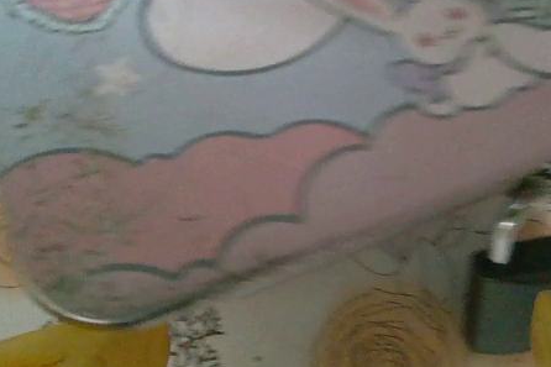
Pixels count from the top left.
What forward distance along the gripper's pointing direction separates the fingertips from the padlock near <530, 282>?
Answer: 1.3 centimeters.
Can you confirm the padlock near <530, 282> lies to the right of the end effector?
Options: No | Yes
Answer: Yes
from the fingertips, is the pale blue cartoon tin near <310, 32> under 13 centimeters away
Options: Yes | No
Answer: Yes
